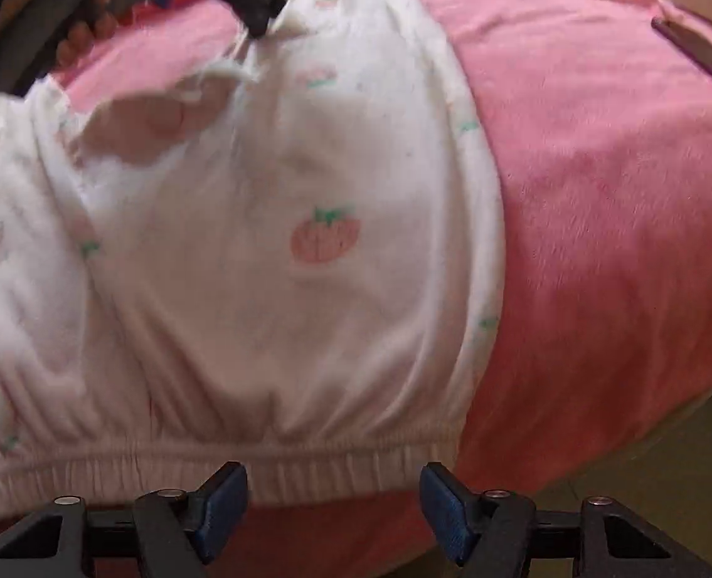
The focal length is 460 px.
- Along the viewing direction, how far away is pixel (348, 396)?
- 17.0 cm.
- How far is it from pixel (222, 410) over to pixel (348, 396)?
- 4.8 cm.
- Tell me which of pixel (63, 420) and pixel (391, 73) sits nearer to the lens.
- Pixel (63, 420).
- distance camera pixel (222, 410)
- 16.7 cm.
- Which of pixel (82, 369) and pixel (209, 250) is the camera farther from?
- Pixel (209, 250).
